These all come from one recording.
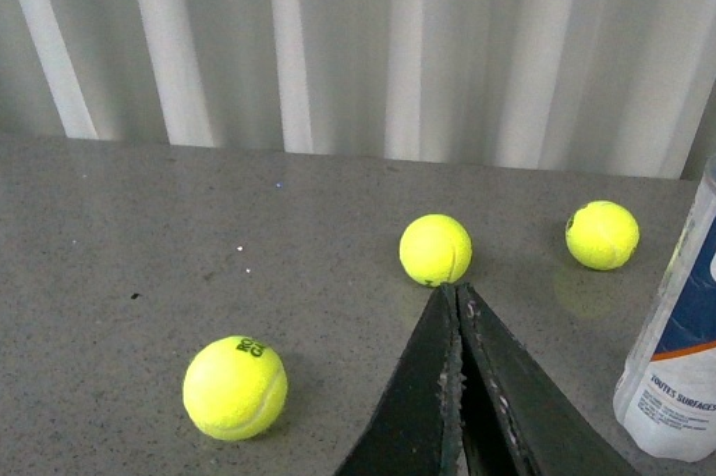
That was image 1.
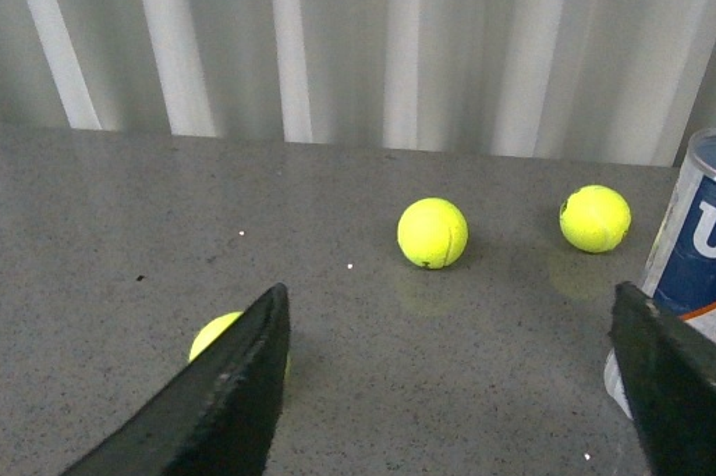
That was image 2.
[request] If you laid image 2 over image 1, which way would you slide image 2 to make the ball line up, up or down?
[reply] down
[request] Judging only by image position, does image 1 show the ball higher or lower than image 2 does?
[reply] lower
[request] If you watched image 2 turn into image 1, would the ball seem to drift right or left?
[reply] left
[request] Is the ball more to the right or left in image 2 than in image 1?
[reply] right
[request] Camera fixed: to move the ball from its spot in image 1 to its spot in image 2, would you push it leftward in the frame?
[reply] no
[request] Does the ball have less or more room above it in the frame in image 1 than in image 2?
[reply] more
